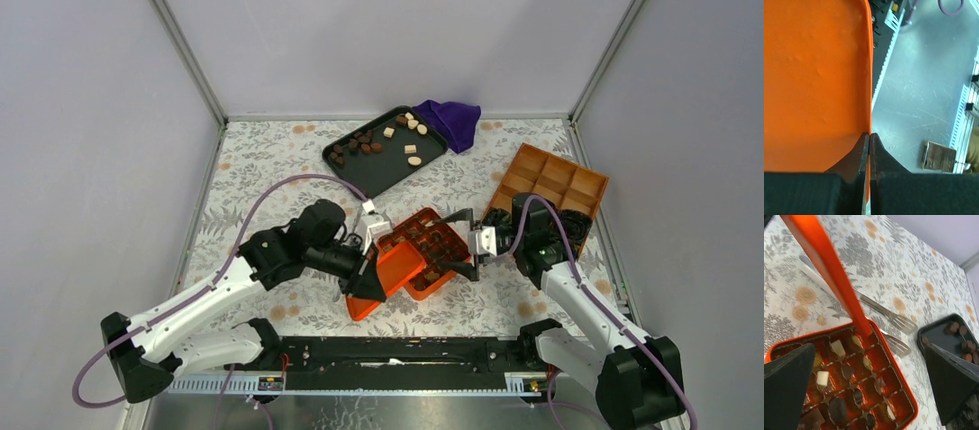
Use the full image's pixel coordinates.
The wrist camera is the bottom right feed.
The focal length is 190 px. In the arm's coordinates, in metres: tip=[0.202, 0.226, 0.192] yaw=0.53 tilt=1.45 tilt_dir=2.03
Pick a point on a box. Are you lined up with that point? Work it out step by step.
Box: pixel (902, 387)
Spot straight below the gripper: (802, 393)
Error right in the picture ≈ 0.151 m
Error up in the picture ≈ 0.018 m
Picture right, in the arm's axes = (cos(yaw), sin(yaw)) = (cos(0.53), sin(0.53)) = (0.863, 0.506)
Picture up, in the arm's axes = (-sin(yaw), cos(yaw)) = (-0.506, 0.863)
Move = error right × picture right + error up × picture up = 0.151 × (0.863, 0.506) + 0.018 × (-0.506, 0.863) = (0.121, 0.092) m
New position = tip + move = (0.202, 0.226) + (0.121, 0.092) = (0.323, 0.318) m
Distance to move = √(0.121² + 0.092²) = 0.152 m
Lined up (within 0.02 m)? 0.152 ≥ 0.02, so no
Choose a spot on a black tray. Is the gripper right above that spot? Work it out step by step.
Black tray: pixel (942, 334)
Spot straight below the gripper: (802, 393)
Error right in the picture ≈ 0.356 m
Error up in the picture ≈ 0.204 m
Picture right, in the arm's axes = (cos(yaw), sin(yaw)) = (cos(0.53), sin(0.53)) = (0.863, 0.506)
Picture up, in the arm's axes = (-sin(yaw), cos(yaw)) = (-0.506, 0.863)
Move = error right × picture right + error up × picture up = 0.356 × (0.863, 0.506) + 0.204 × (-0.506, 0.863) = (0.204, 0.356) m
New position = tip + move = (0.202, 0.226) + (0.204, 0.356) = (0.406, 0.582) m
Distance to move = √(0.204² + 0.356²) = 0.410 m
Lined up (within 0.02 m)? 0.410 ≥ 0.02, so no
